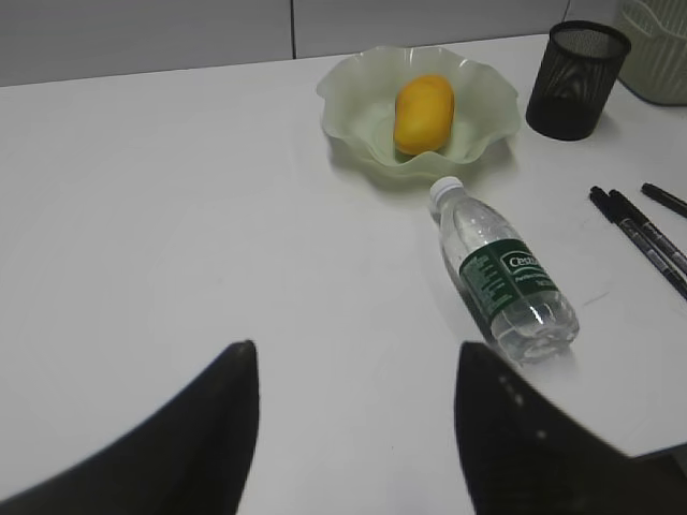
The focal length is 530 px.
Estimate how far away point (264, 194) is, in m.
0.52
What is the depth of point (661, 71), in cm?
61.0
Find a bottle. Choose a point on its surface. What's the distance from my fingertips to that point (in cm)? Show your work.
Where the fingertips would meet: at (353, 377), depth ≈ 12.0 cm
Bottle: at (530, 317), depth ≈ 36.5 cm
Ahead = object depth - fingertip depth = 36.5 - 12.0 = 24.5 cm
Right of the fingertips ≈ 12.7 cm
Down from the fingertips ≈ 2.2 cm
Straight-line distance = sqrt(ahead^2 + right^2 + down^2) = sqrt(24.5^2 + 12.7^2 + 2.2^2) = 27.7 cm
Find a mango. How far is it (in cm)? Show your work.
Location: (425, 101)
Opposite edges: (396, 113), (452, 117)
Size in the image = sqrt((452 - 396)^2 + (117 - 113)^2) = 56 px
True size ≈ 5.9 cm
Depth = focal length * true size / size in the image = 530 * 5.9 / 56 = 55.8 cm
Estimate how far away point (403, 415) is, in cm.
36.7
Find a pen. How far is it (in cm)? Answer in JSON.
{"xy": [607, 204], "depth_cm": 50.8}
